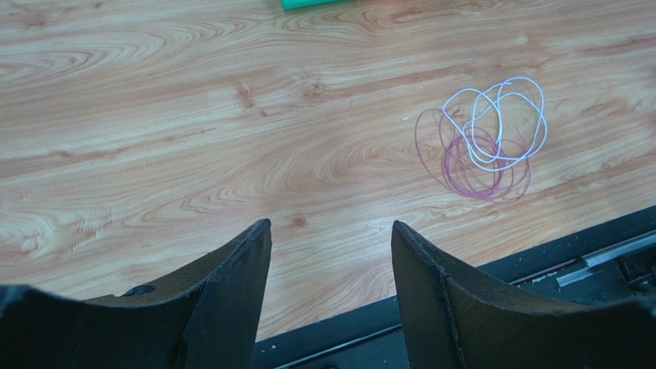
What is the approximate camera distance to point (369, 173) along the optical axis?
0.423 metres

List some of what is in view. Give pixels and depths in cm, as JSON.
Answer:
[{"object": "wooden table", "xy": [154, 115], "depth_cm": 39.1}]

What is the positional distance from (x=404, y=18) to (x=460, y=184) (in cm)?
25.1

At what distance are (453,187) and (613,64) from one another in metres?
0.360

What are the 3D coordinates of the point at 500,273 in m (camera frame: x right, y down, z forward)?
(0.218, 0.113, 0.432)

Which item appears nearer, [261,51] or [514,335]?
[514,335]

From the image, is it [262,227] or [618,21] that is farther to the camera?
[618,21]

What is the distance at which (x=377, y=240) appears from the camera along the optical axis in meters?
0.409

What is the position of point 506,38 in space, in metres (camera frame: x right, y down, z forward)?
(0.262, -0.226, 0.499)

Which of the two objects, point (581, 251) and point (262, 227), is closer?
point (262, 227)

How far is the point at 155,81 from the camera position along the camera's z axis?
0.399 m

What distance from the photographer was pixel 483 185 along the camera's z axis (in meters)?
0.447

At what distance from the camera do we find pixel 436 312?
84 millimetres

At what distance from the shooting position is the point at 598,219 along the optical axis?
0.468 metres

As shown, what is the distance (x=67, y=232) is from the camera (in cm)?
35.4

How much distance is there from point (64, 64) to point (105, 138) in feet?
0.342

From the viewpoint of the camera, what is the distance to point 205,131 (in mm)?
398

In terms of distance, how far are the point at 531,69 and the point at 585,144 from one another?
0.137 m
